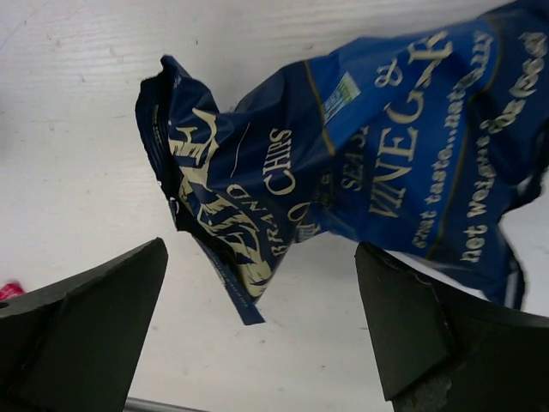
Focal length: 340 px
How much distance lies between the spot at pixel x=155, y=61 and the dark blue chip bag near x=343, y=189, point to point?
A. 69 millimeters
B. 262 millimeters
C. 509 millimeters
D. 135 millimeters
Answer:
D.
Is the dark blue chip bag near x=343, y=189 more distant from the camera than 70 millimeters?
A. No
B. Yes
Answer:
B.
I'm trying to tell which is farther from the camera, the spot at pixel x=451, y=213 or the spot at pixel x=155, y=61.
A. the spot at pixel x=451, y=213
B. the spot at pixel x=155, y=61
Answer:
B.
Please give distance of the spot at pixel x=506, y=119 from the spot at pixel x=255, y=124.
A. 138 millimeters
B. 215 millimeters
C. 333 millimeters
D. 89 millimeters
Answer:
D.
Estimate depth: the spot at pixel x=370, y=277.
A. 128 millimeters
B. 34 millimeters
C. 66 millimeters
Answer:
A.
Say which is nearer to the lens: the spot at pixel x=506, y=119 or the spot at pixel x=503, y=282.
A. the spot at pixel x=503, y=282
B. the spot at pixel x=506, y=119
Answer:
B.
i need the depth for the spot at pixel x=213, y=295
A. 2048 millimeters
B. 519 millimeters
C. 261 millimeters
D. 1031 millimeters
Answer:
C.
